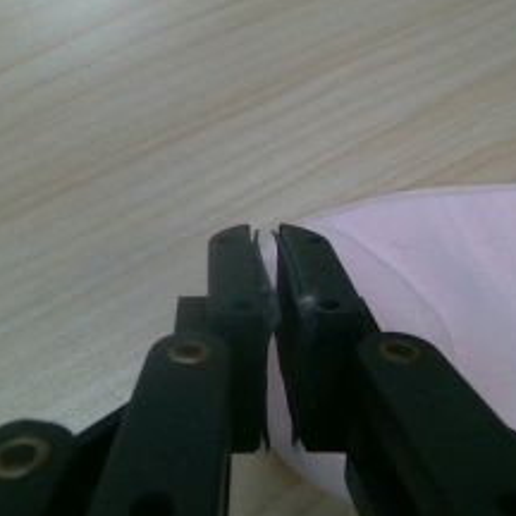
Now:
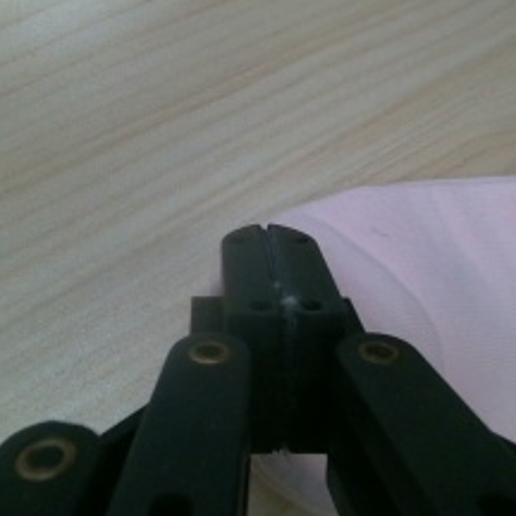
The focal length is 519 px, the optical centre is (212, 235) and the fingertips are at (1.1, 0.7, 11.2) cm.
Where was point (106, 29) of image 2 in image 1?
[152, 44]
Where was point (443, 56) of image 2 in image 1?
[462, 68]
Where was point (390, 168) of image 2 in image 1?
[409, 172]
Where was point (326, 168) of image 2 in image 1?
[350, 170]
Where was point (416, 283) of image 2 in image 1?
[426, 284]
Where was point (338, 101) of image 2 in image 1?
[362, 110]
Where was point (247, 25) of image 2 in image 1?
[280, 40]
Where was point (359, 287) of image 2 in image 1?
[371, 288]
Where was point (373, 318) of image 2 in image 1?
[386, 319]
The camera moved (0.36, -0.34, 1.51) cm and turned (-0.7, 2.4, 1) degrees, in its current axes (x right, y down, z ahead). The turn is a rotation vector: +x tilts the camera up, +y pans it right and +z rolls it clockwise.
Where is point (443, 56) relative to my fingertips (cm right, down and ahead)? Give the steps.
Match in image 1: (462, 68)
Lens distortion: small
With the camera's turn undone = (462, 68) rotated by (0.7, -2.4, -1) degrees = (434, 60)
Disparity in x = 434 - 443 = -9 px, too small to triangulate
Depth by eye ≈ 15.6 cm
Right of the camera = (x - centre x) · depth / focal length = (443 - 212) · 15.6 / 519 = 6.9 cm
Down from the camera = (y - centre y) · depth / focal length = (56 - 235) · 15.6 / 519 = -5.4 cm
Offset = (right, down, depth) - fingertips = (6.9, -5.4, 15.6) - (1.1, 0.7, 11.2) = (5.8, -6.1, 4.4) cm
Between the fingers? no
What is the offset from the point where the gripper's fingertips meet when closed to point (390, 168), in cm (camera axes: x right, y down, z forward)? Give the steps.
Match in image 1: (409, 172)
Lens distortion: small
With the camera's turn undone = (409, 172) rotated by (0.7, -2.4, -1) degrees = (384, 163)
Disparity in x = 384 - 390 = -6 px, too small to triangulate
Depth by eye ≈ 13.8 cm
Right of the camera = (x - centre x) · depth / focal length = (390 - 212) · 13.8 / 519 = 4.7 cm
Down from the camera = (y - centre y) · depth / focal length = (168 - 235) · 13.8 / 519 = -1.8 cm
Offset = (right, down, depth) - fingertips = (4.7, -1.8, 13.8) - (1.1, 0.7, 11.2) = (3.6, -2.5, 2.6) cm
Between the fingers? no
